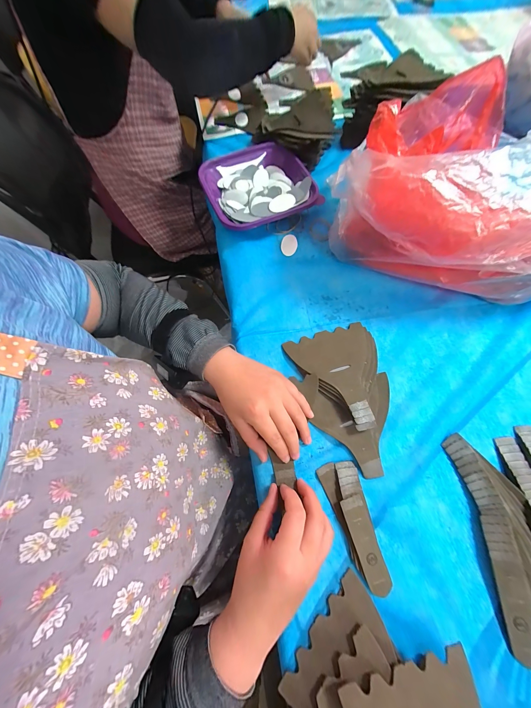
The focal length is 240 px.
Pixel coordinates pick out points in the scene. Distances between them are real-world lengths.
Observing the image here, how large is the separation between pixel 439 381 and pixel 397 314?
0.377 ft

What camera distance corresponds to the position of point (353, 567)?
0.269 m

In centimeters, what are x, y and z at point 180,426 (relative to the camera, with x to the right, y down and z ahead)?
(-9.9, 8.4, 28.0)

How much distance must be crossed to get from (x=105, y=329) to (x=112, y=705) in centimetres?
35.1

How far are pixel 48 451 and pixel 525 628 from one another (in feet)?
1.543

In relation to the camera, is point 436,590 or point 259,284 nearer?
point 436,590

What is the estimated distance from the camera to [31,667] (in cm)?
13.3

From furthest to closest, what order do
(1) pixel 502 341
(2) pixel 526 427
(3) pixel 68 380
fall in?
1. (1) pixel 502 341
2. (2) pixel 526 427
3. (3) pixel 68 380

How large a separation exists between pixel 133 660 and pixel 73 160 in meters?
1.145

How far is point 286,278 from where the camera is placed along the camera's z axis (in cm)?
40.7

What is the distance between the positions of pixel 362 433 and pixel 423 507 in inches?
4.16

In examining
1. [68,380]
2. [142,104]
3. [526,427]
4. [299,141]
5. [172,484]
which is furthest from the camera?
[142,104]

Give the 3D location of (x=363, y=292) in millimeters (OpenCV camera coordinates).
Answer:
(160, -100, 395)

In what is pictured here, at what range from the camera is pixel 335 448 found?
0.314 metres

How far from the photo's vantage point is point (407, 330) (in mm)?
373

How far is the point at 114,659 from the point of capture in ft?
0.546

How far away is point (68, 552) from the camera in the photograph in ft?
0.509

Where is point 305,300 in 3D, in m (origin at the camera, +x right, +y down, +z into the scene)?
(0.065, -0.087, 0.395)

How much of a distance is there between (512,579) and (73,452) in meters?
0.443

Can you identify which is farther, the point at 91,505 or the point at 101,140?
the point at 101,140

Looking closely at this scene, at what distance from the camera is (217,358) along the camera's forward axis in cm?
30.8

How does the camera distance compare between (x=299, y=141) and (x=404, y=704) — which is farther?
(x=299, y=141)

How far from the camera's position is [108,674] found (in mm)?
162
